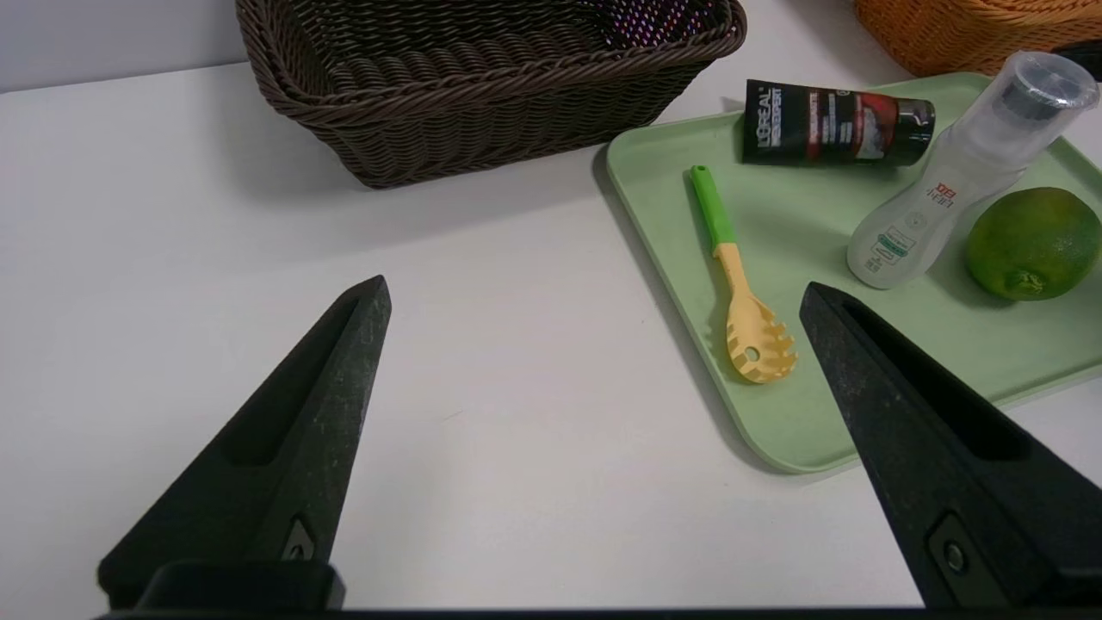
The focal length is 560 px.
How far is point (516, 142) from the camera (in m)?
0.382
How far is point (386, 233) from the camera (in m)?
0.367
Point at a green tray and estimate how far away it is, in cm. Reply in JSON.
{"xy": [1016, 347], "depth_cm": 35.2}
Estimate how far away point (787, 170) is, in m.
0.420
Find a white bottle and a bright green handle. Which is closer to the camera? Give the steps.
White bottle: pixel (1043, 89), depth ≈ 24.6 cm
Bright green handle: pixel (717, 220), depth ≈ 37.1 cm
Comparison: 24.6 < 37.1
Closer: white bottle
